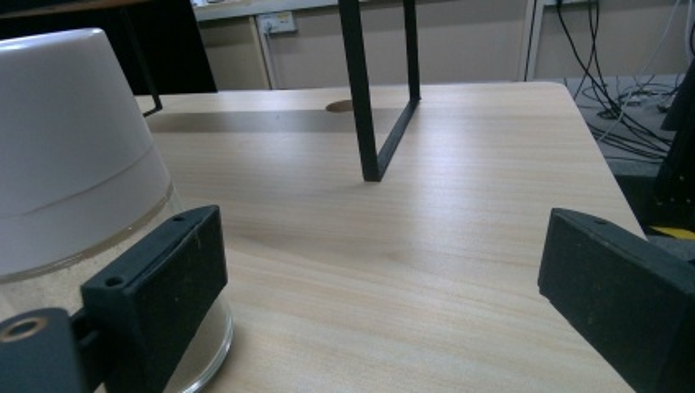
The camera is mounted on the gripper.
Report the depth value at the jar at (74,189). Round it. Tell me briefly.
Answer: Depth: 9 cm.
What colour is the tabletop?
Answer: Light wood, beige.
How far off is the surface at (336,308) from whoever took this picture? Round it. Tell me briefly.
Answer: 17 cm or so.
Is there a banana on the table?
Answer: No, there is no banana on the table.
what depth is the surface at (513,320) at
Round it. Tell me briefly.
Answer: Around 16 cm.
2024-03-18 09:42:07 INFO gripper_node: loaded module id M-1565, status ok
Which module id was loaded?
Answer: M-1565.
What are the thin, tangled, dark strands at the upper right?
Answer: Cables.
